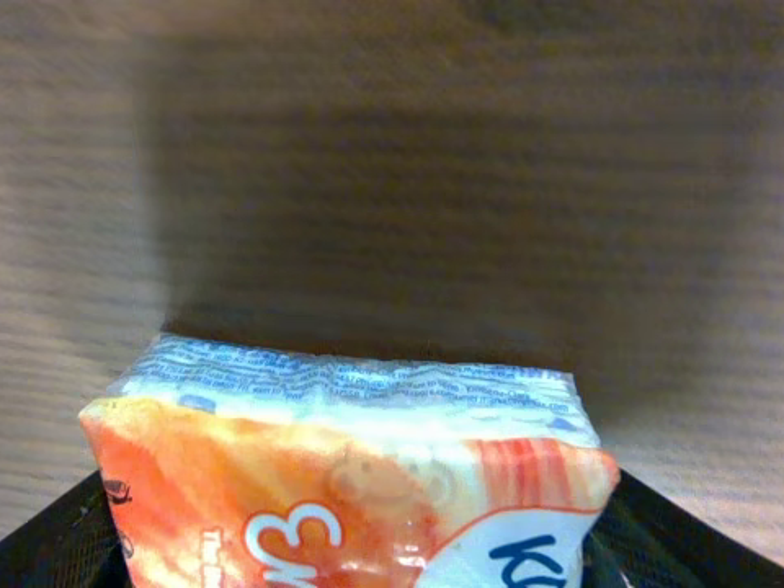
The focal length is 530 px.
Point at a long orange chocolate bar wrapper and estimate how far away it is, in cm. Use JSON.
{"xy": [208, 476], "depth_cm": 6.9}
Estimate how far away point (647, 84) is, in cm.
7.3
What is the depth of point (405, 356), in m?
0.09
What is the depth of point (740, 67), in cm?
7.1
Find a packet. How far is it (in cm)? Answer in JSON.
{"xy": [306, 471], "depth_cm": 6.8}
